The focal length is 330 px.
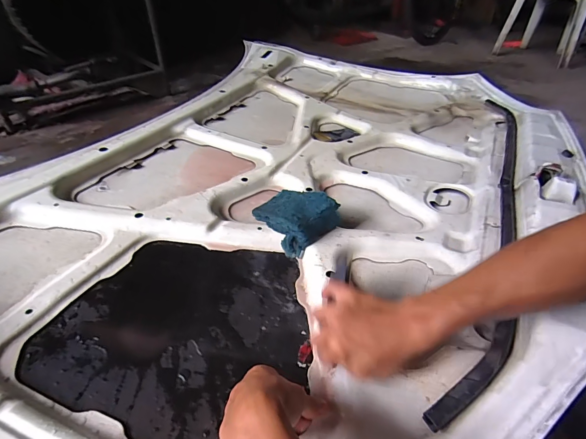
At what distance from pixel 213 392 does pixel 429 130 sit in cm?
84.6

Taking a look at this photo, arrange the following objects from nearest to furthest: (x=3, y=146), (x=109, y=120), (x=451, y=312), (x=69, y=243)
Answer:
(x=451, y=312) → (x=69, y=243) → (x=3, y=146) → (x=109, y=120)

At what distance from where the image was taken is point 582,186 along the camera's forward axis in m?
0.57

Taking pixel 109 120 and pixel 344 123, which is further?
pixel 109 120

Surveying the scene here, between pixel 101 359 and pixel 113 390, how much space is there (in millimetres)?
50

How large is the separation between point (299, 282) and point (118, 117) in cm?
140.5

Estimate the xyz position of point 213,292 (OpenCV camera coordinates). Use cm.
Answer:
(-11.6, 10.7, 48.8)

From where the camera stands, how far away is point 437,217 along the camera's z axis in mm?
591

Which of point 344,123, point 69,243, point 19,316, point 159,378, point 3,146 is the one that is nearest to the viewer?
point 159,378

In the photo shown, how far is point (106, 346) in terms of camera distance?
418 millimetres

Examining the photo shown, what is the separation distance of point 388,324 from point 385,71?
4.008 ft

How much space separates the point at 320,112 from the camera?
1029mm

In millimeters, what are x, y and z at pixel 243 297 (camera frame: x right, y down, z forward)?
(-71, 112, 483)

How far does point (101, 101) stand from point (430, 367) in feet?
5.80

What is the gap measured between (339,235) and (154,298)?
0.30m

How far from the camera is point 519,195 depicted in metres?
0.57

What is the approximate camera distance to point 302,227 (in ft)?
1.71

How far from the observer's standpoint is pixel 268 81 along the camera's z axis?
1.21 meters

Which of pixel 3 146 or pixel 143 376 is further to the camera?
pixel 3 146

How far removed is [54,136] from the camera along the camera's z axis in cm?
134.0

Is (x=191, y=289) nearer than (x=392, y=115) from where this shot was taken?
Yes

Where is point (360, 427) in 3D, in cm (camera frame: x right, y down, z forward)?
(6.4, 19.6, 31.2)

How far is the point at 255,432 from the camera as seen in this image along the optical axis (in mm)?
232
